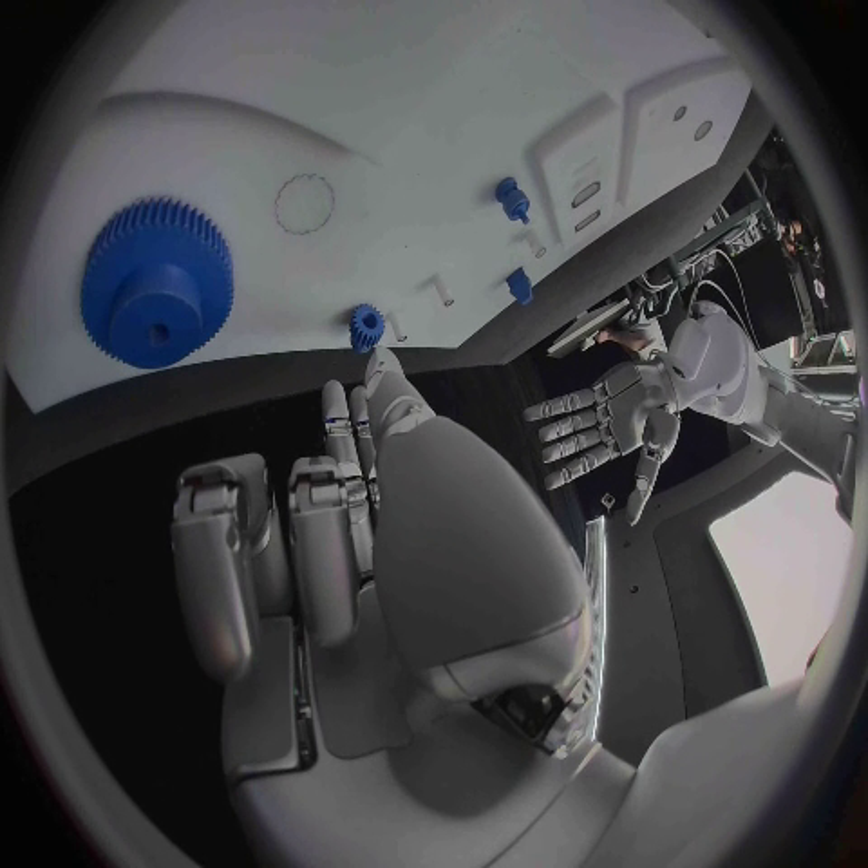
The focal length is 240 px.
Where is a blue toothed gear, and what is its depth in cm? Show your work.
Pixel: (366, 324)
Edge pixels: (349, 328), (384, 328)
Span in the image = 384 - 349 = 35 px
Actual span ≈ 2.3 cm
Distance from the camera = focal length * actual span / span in the image = 240 * 2.3 / 35 = 15.8 cm
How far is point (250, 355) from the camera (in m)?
0.123
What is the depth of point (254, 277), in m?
0.083
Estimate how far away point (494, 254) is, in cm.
16.2
